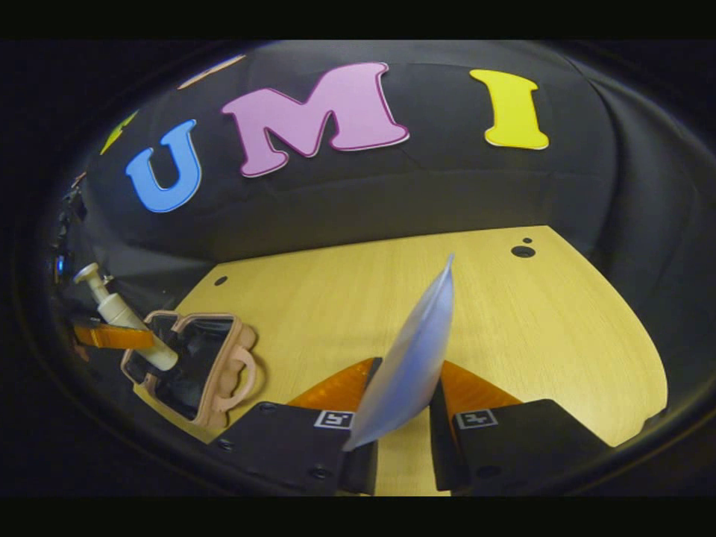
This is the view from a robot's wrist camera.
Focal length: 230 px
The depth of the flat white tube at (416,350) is 102 mm.
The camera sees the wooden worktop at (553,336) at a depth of 223 mm.
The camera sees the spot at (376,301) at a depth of 401 mm.
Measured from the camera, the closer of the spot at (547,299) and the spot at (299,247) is the spot at (547,299).
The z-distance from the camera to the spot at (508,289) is 333 mm.
